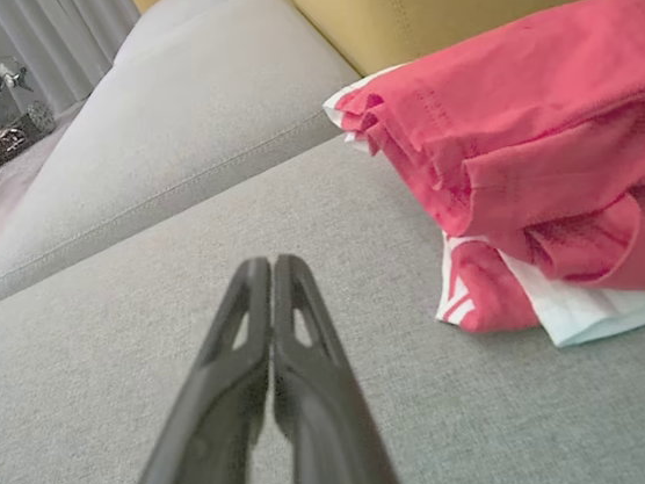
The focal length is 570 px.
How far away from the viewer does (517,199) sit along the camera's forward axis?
0.207m

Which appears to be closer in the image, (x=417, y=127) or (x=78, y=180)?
(x=417, y=127)

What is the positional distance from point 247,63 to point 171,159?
0.238 m

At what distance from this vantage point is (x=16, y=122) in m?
3.137

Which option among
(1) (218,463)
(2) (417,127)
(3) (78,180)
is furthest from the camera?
(3) (78,180)

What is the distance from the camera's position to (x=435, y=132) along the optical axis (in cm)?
22.6

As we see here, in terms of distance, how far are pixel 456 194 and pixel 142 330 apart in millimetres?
198

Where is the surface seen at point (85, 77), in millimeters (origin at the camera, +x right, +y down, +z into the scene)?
(-1563, -1089, 3620)

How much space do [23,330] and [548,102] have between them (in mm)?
370

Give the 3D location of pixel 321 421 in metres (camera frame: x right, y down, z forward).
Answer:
(0.000, 0.022, 0.071)

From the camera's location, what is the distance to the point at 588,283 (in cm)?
20.3

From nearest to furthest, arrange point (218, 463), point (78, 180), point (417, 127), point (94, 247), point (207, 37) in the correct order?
point (218, 463)
point (417, 127)
point (94, 247)
point (78, 180)
point (207, 37)

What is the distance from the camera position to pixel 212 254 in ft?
1.185

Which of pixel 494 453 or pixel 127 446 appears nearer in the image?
pixel 494 453

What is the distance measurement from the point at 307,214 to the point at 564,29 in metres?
0.170

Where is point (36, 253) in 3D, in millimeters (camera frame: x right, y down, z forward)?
(-344, 14, 660)

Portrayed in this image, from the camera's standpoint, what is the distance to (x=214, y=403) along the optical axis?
7.1 cm

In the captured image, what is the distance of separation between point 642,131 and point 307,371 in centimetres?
18.0

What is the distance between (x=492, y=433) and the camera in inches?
7.75

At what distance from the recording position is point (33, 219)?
0.708m

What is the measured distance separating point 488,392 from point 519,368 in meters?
0.014

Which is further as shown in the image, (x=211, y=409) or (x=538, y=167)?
(x=538, y=167)

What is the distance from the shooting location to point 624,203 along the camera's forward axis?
0.204 m
